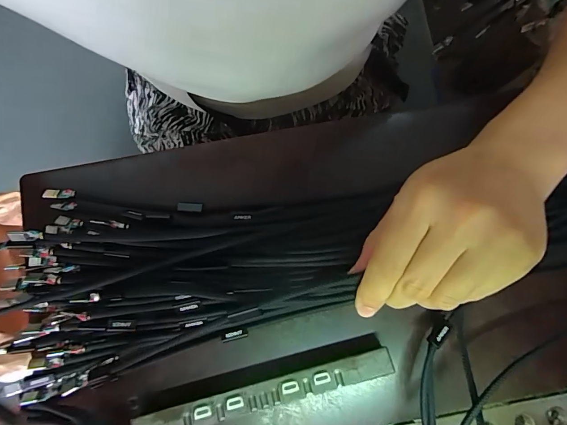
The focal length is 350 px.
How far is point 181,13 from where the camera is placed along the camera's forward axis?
192 millimetres

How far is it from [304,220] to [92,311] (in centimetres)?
15.7

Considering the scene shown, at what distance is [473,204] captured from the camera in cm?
16.5

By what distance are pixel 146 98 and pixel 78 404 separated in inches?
13.59

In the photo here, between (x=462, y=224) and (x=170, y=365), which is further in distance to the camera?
(x=170, y=365)

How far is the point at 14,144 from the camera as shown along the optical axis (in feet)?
4.108

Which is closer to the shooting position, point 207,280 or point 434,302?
point 434,302

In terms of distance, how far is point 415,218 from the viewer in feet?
0.579

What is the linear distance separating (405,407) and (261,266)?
0.476 feet

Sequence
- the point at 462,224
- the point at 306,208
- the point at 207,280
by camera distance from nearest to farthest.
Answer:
the point at 462,224 < the point at 207,280 < the point at 306,208

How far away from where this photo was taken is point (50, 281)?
23.7 cm

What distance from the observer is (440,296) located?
18.2cm

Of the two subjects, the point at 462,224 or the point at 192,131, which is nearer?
the point at 462,224

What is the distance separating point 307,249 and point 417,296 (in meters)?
0.082

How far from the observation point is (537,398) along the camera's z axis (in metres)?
0.253

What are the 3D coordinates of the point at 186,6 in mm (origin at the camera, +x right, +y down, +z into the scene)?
(-51, -109, 187)

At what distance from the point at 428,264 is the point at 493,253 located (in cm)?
2.9

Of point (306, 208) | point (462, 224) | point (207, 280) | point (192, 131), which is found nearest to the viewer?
point (462, 224)

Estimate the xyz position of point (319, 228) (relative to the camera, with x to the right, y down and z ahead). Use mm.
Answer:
(25, 11, 252)

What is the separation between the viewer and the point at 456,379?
24.9 cm

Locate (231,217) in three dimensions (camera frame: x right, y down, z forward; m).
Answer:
(-0.038, 0.004, 0.256)

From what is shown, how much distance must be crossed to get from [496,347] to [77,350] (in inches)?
11.52

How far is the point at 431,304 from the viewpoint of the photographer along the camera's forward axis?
0.609 ft
